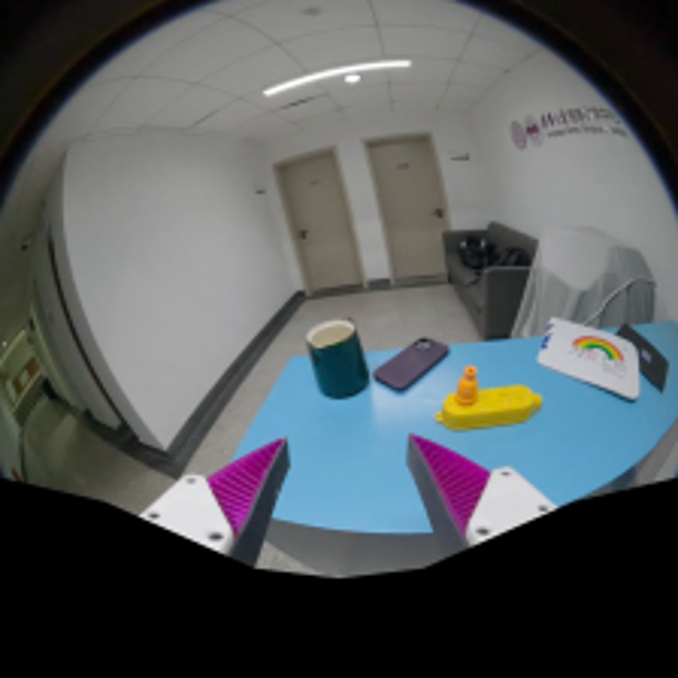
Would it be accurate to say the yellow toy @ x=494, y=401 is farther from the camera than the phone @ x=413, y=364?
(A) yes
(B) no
(B) no
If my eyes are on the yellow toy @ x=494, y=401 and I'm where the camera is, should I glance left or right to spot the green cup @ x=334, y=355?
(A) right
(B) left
(B) left
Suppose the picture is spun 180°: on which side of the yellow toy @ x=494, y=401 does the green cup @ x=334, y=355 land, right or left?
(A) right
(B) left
(A) right
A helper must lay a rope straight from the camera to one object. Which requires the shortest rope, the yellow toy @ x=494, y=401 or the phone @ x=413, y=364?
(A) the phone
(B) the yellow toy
(B) the yellow toy
